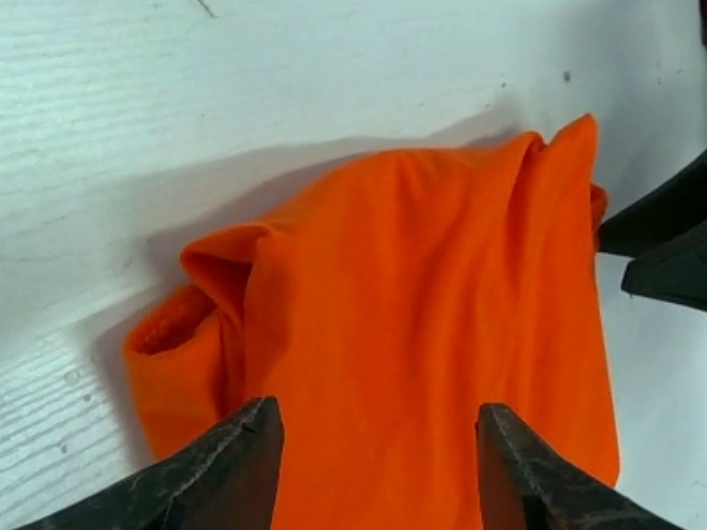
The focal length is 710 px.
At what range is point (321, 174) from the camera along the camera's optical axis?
0.242 meters

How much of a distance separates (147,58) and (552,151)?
0.163 meters

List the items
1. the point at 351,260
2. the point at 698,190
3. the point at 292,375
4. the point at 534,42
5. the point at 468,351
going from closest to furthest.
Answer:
the point at 292,375
the point at 351,260
the point at 468,351
the point at 534,42
the point at 698,190

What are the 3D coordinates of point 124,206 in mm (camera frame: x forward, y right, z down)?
(195, -61, -15)

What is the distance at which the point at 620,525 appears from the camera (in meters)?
0.077

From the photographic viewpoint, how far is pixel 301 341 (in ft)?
0.664

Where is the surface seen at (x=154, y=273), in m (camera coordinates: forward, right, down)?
(0.202, -0.055, 0.003)

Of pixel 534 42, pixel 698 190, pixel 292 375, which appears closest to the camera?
pixel 292 375

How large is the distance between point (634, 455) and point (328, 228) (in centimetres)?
33.4

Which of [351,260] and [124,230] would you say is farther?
[351,260]

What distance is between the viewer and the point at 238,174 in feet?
0.720

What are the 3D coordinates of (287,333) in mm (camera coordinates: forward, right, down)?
(197, -18, 19)

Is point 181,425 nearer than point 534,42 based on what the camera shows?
Yes

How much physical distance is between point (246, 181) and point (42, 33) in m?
0.067

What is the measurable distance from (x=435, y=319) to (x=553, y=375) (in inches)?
3.38

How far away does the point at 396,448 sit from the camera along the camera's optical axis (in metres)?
0.239

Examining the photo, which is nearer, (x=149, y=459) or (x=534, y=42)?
(x=149, y=459)

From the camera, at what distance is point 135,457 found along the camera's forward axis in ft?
0.653

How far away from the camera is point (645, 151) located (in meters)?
0.421

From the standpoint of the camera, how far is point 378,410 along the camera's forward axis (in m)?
0.234

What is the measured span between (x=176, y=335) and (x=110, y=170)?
1.86 inches

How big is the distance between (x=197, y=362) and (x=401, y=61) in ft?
0.458

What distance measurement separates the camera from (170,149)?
20.3 cm
